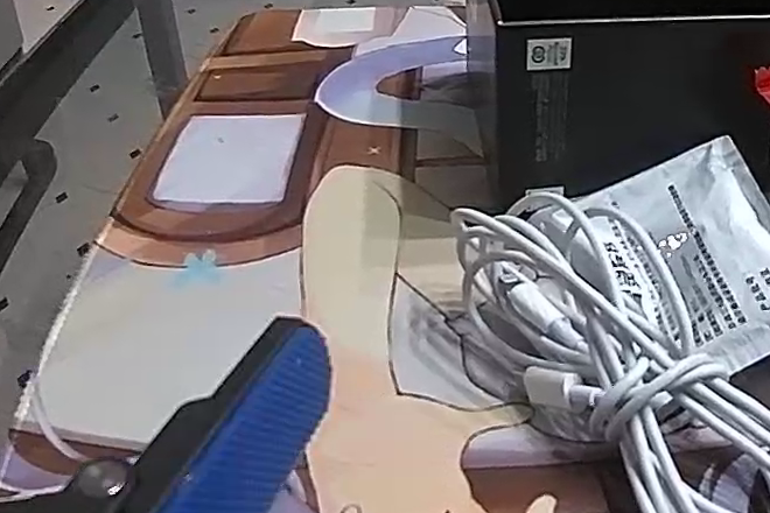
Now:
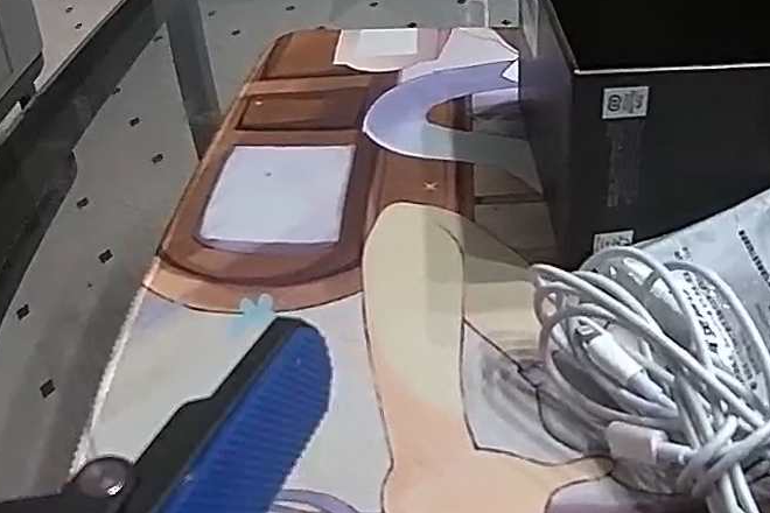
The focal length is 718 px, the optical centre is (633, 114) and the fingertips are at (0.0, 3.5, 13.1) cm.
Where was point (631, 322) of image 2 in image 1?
[549, 266]
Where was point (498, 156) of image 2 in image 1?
[443, 123]
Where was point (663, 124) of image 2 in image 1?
[589, 77]
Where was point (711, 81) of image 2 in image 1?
[635, 33]
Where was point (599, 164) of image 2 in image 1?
[526, 117]
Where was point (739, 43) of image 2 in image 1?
[670, 2]
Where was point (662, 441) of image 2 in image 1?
[575, 383]
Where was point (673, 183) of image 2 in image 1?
[603, 139]
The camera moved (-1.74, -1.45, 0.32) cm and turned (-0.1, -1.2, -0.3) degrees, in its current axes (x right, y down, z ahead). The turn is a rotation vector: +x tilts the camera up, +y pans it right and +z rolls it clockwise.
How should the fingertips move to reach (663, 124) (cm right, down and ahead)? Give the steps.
Match in image 1: (589, 77)
Lens distortion: small
Without the rotation = (589, 77) rotated by (0.1, 1.2, 0.3) degrees = (604, 76)
Shift in x = 604 - 663 = -59 px
Pixels from centre = 604 - 633 = -29 px
Depth = (focal length · move right - pixels from centre · move ahead) / shift = (718 · (-1.74) - (-29) · 0.32) / (-59) = (-1249.32 - (-9.28)) / (-59) = -1240.04 / (-59) = 21.0 cm
Right of the camera = (x - centre x) · depth / focal length = (663 - 633) · 21.0 / 718 = 0.9 cm
Down from the camera = (y - centre y) · depth / focal length = (124 - 114) · 21.0 / 718 = 0.3 cm
From the fingertips = (right, down, depth) - fingertips = (0.9, 0.3, 21.0) - (0.0, 3.5, 13.1) = (0.9, -3.2, 7.9) cm
Between the fingers? no
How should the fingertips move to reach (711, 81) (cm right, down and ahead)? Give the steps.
Match in image 1: (635, 33)
Lens distortion: small
Without the rotation = (635, 33) rotated by (0.1, 1.2, 0.3) degrees = (650, 32)
Shift in x = 650 - 711 = -61 px
Pixels from centre = 650 - 633 = 17 px
Depth = (focal length · move right - pixels from centre · move ahead) / shift = (718 · (-1.74) - 17 · 0.32) / (-61) = (-1249.32 - 5.44) / (-61) = -1254.76 / (-61) = 20.6 cm
Right of the camera = (x - centre x) · depth / focal length = (711 - 633) · 20.6 / 718 = 2.2 cm
Down from the camera = (y - centre y) · depth / focal length = (81 - 114) · 20.6 / 718 = -0.9 cm
From the fingertips = (right, down, depth) - fingertips = (2.2, -0.9, 20.6) - (0.0, 3.5, 13.1) = (2.2, -4.4, 7.5) cm
Between the fingers? no
